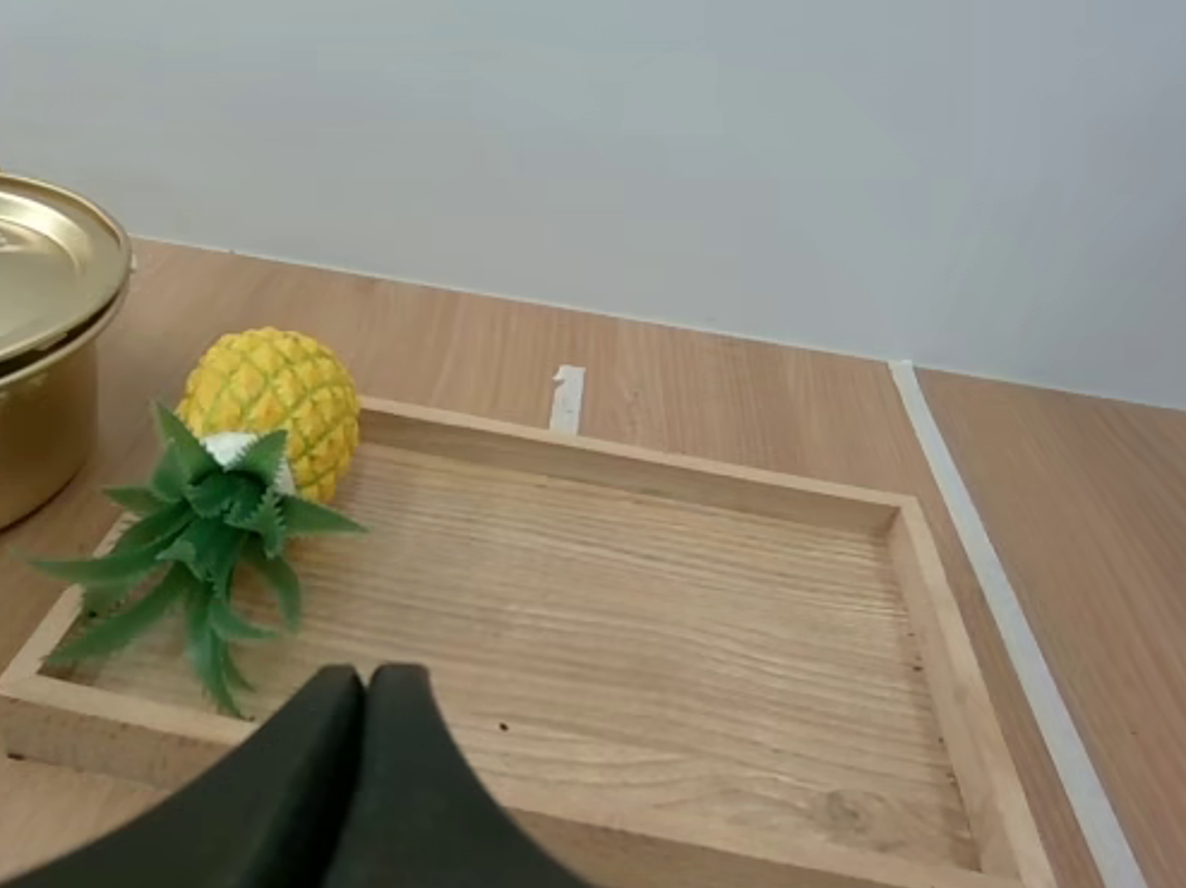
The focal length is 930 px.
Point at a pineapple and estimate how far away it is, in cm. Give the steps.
Pixel: (260, 440)
Opposite edges: (138, 635), (327, 351)
Apparent span = √((327 − 138)² + (635 − 351)²) = 341 px
True span ≈ 10.4 cm
Distance from the camera = focal length × true span / apparent span = 930 × 10.4 / 341 = 28.4 cm
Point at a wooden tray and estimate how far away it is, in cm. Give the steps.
Pixel: (707, 675)
Opposite edges: (309, 600), (1002, 743)
Apparent span = √((1002 − 309)² + (743 − 600)²) = 708 px
True span ≈ 20.0 cm
Distance from the camera = focal length × true span / apparent span = 930 × 20.0 / 708 = 26.3 cm
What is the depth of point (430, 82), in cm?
42.7
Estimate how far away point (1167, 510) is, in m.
0.39
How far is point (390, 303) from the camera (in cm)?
46.6
